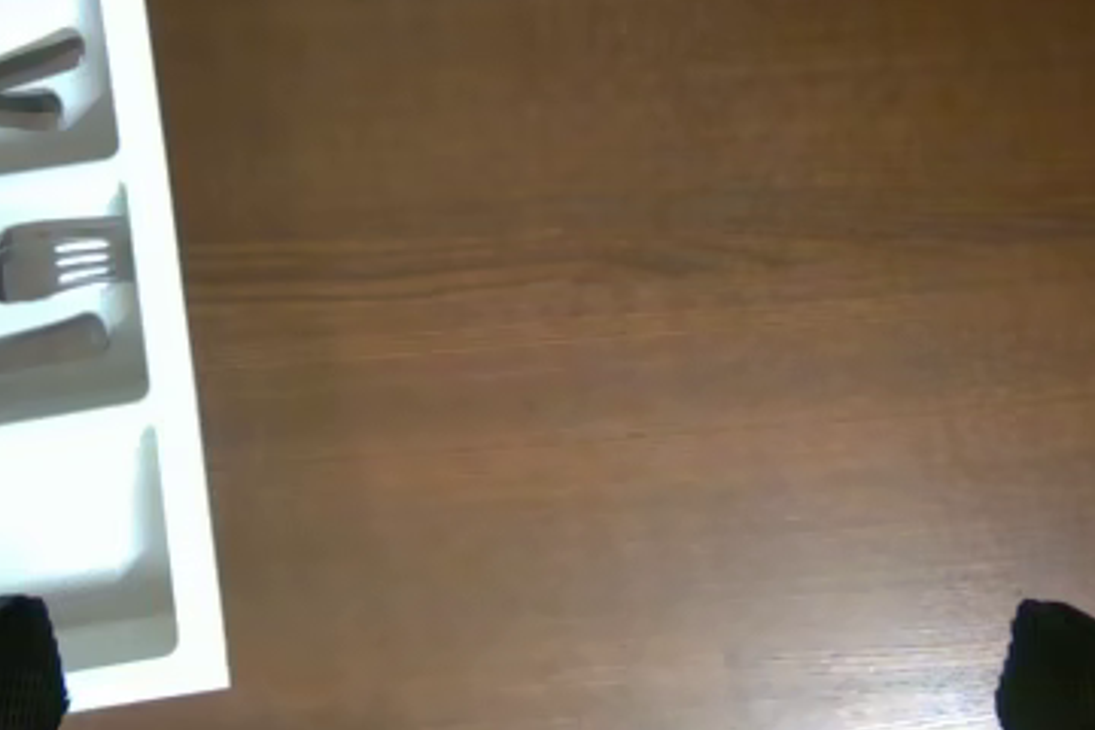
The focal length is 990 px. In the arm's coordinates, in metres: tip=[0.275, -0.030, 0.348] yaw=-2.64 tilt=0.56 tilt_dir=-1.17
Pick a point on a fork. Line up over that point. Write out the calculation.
Fork: at (47, 260)
Spot straight below the gripper: (476, 461)
Gap right in the image ~ -0.194 m
Gap up in the image ~ 0.088 m
Image right, in the arm's axes = (cos(yaw), sin(yaw)) = (cos(-2.64), sin(-2.64)) = (-0.877, -0.481)
Image up, in the arm's axes = (-sin(yaw), cos(yaw)) = (0.481, -0.877)
Move = gap right * image right + gap up * image up = -0.194 * (-0.877, -0.481) + 0.088 * (0.481, -0.877) = (0.212, 0.016) m
Target = tip + move = (0.275, -0.030) + (0.212, 0.016) = (0.487, -0.014) m
Distance to move = sqrt(0.212**2 + 0.016**2) = 0.213 m
Lined up before the move (within 0.02 m)? 0.213 >= 0.02, so no
